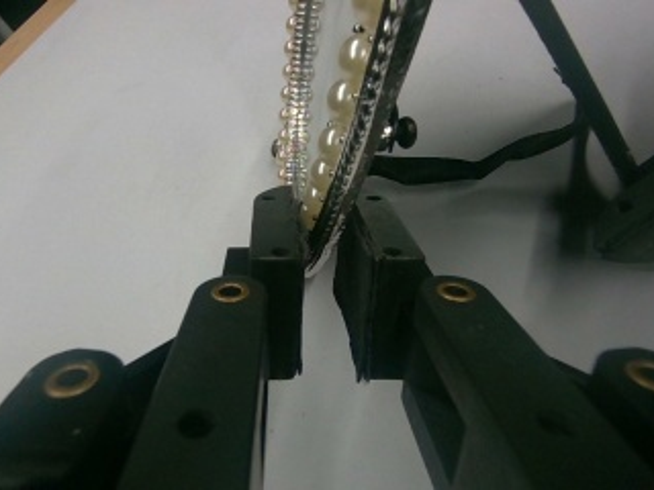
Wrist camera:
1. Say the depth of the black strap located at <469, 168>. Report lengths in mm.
Close to 169 mm.
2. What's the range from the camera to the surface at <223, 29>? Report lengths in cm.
Roughly 26.9 cm from the viewpoint.
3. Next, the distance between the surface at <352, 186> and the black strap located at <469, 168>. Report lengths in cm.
About 9.5 cm, straight-line.
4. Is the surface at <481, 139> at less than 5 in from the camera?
No
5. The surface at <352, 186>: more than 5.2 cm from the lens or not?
Yes
